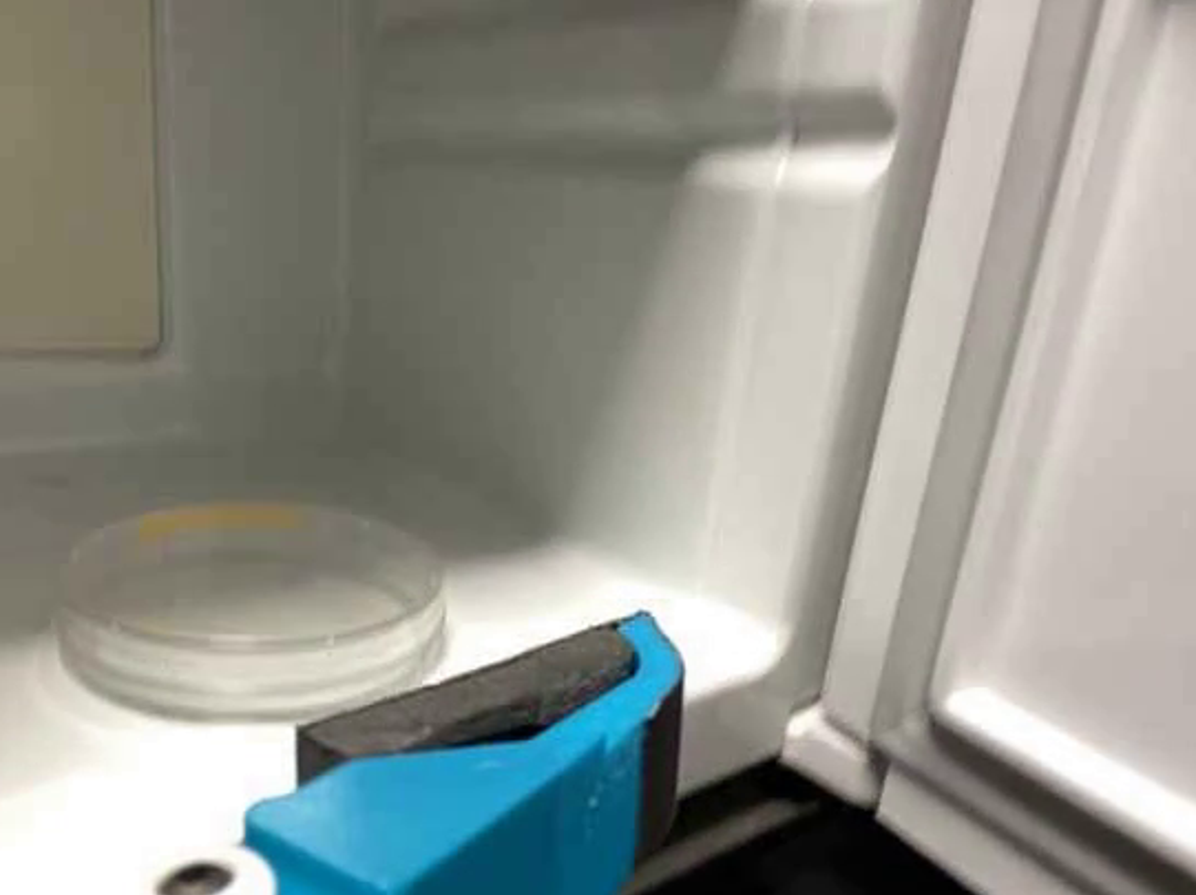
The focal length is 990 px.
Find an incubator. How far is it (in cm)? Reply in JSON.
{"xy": [573, 266], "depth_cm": 33.0}
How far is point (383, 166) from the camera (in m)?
0.417
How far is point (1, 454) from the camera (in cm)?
38.9
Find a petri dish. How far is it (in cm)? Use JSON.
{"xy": [253, 599], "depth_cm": 27.9}
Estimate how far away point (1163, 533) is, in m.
0.197
